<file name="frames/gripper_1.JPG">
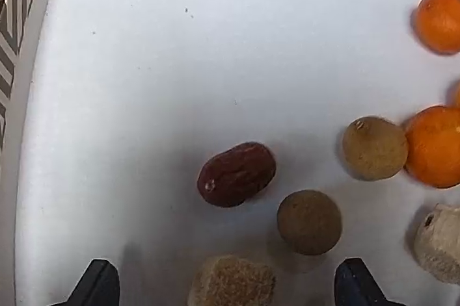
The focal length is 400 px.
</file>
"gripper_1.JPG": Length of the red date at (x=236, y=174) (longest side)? 2.9 centimeters
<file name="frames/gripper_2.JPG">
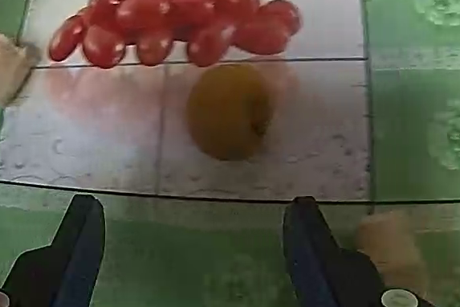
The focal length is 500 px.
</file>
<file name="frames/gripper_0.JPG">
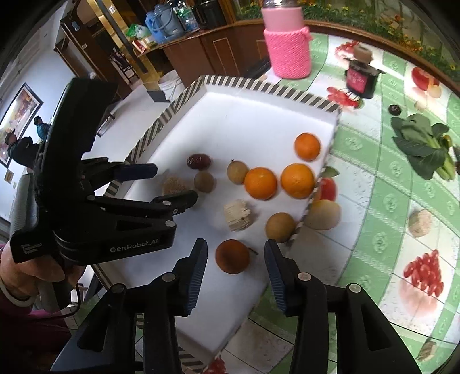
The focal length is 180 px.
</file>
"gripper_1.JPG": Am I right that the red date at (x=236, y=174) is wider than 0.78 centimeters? yes
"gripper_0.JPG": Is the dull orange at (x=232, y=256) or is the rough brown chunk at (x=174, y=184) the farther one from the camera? the rough brown chunk
